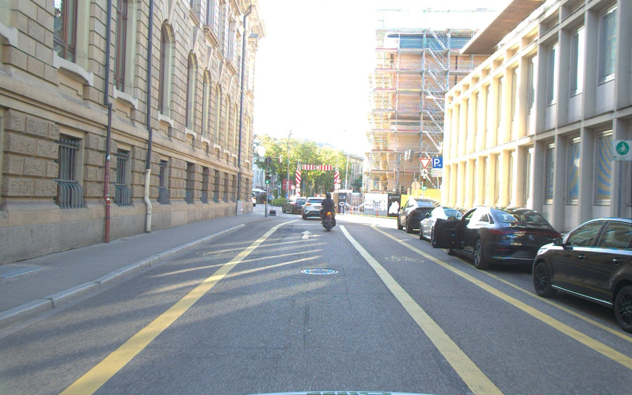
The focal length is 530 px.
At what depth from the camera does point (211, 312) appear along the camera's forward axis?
23.5ft

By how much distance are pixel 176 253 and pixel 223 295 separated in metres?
5.88

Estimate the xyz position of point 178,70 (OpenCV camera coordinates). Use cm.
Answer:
(-586, -482, 2176)

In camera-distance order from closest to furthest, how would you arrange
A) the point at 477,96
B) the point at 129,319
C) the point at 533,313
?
1. the point at 129,319
2. the point at 533,313
3. the point at 477,96

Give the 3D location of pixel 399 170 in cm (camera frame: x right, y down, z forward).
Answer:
(829, -239, 5668)

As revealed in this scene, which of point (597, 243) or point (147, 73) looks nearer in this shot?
point (597, 243)

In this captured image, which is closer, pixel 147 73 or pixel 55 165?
pixel 55 165

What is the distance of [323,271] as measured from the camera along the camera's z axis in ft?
36.7

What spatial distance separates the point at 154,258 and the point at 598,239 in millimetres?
8999

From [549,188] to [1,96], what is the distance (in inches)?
747

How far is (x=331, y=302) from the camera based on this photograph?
25.7 ft

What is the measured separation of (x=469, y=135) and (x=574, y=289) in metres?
23.5

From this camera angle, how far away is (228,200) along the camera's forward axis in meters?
35.1

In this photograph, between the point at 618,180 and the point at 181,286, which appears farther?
the point at 618,180

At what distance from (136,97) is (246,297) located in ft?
35.9

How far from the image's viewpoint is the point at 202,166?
2684 cm

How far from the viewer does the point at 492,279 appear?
11.0 m

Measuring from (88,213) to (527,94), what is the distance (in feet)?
61.2

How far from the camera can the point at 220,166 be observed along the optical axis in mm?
31196

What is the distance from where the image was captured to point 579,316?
769 cm

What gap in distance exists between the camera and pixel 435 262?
1338cm

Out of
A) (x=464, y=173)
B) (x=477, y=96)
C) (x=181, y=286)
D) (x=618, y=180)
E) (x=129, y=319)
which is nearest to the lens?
(x=129, y=319)

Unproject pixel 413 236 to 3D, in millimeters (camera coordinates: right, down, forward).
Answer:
(4014, 1734, 23017)
